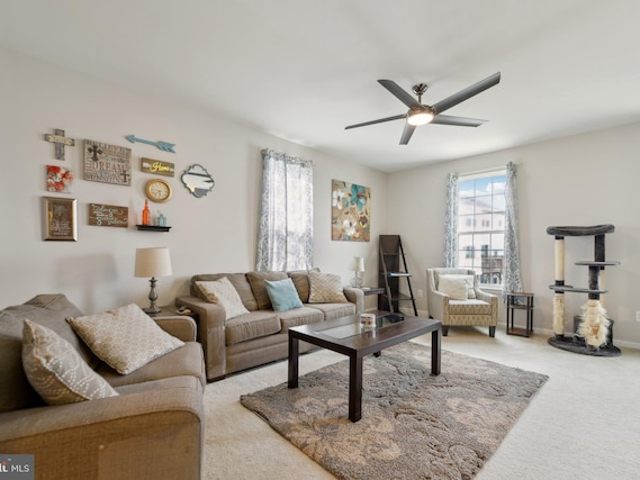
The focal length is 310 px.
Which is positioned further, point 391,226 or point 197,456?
point 391,226

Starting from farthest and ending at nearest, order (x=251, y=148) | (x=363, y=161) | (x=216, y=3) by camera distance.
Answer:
(x=363, y=161)
(x=251, y=148)
(x=216, y=3)

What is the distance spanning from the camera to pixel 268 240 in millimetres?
3970

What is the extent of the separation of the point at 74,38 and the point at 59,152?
0.91m

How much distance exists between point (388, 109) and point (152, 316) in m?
3.06

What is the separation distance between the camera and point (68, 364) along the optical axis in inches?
44.4

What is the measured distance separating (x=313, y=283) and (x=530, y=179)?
341cm

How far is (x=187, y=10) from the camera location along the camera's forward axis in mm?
1952

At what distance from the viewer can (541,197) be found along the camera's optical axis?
14.0 feet

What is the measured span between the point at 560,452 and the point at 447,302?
7.71ft

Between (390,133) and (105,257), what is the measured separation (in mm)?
3460

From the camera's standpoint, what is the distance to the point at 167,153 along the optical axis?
3.19 metres

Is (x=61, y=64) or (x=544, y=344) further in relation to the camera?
(x=544, y=344)

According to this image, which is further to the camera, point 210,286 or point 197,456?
point 210,286

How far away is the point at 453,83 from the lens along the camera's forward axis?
8.98 feet

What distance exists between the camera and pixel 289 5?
1894 millimetres

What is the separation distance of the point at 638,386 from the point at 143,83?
5100 millimetres

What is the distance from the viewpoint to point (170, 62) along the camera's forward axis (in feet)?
8.19

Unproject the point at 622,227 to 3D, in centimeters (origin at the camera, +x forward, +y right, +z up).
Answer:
(370, 361, 15)

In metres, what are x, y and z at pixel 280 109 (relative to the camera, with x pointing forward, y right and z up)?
(3.31, -0.43, 1.42)

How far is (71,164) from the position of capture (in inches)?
103

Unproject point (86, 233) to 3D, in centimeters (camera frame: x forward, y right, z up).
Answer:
(270, -209, 6)

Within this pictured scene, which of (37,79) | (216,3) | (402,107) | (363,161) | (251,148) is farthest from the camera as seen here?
(363,161)
